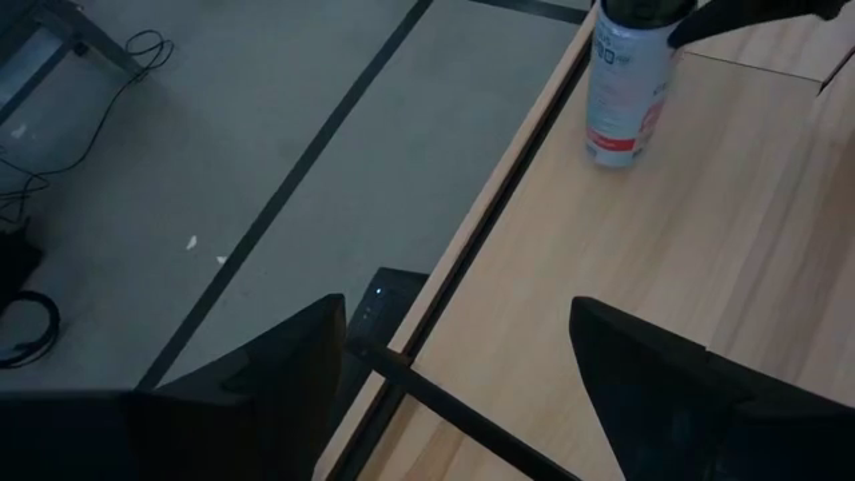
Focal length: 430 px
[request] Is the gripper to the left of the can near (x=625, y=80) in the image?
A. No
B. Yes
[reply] B. Yes
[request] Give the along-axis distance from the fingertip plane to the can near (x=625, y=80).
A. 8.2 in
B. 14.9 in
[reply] A. 8.2 in
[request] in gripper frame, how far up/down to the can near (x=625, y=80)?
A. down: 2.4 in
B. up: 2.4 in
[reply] B. up: 2.4 in
